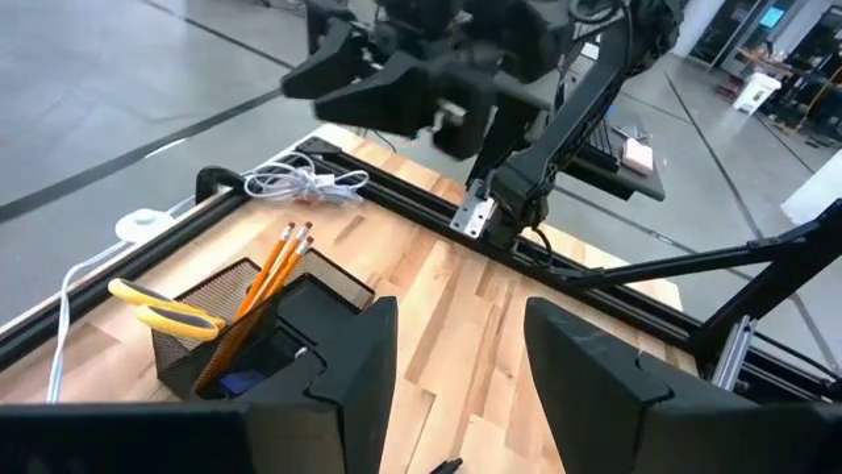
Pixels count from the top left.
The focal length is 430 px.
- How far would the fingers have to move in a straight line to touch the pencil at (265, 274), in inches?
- About 13.2 inches
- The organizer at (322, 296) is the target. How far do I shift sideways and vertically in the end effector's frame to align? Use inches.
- Left 5.5 inches, down 7.6 inches
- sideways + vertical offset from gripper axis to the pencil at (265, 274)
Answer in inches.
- Left 6.4 inches, down 4.4 inches
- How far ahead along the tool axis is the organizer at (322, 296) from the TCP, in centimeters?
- About 38.0 centimeters
